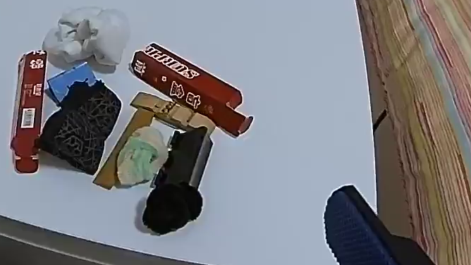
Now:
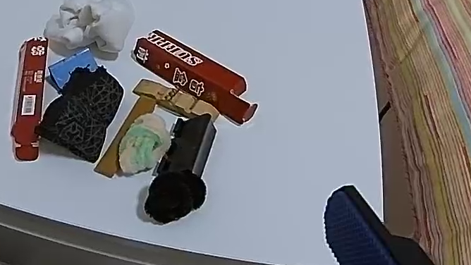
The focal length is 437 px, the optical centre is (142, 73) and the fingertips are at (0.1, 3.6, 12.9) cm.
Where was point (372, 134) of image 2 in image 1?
[365, 141]
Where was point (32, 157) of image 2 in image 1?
[31, 169]
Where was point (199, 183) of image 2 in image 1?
[195, 195]
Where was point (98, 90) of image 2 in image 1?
[96, 103]
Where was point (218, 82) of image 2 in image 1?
[214, 95]
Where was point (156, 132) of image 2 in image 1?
[154, 145]
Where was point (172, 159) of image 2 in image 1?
[169, 171]
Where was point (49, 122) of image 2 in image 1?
[49, 135]
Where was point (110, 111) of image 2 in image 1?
[108, 124]
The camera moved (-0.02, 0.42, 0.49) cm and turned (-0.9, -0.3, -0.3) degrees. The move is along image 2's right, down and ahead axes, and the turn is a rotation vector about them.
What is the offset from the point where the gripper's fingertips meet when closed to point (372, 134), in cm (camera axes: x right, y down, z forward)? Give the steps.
Same point in image 1: (365, 141)
Lens distortion: too large to triangulate
Estimated depth ≈ 25.1 cm
Right of the camera ≈ 14.8 cm
Down from the camera ≈ 3.9 cm
From the fingertips = (right, down, depth) - fingertips = (14.8, 3.9, 25.1) - (0.1, 3.6, 12.9) = (14.7, 0.3, 12.2) cm
Would closing now pinch that exact spot? no
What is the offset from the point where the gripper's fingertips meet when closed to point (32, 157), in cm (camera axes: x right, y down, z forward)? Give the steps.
Same point in image 1: (31, 169)
Lens distortion: small
Without the rotation = (31, 169) rotated by (0.9, 0.3, 0.3) degrees = (33, 161)
Parallax in y = 161 - 157 = 4 px, too small to triangulate
Estimated depth ≈ 26.1 cm
Right of the camera ≈ -6.8 cm
Down from the camera ≈ 5.2 cm
From the fingertips = (right, down, depth) - fingertips = (-6.8, 5.2, 26.1) - (0.1, 3.6, 12.9) = (-6.9, 1.6, 13.2) cm
Would closing now pinch that exact spot? no
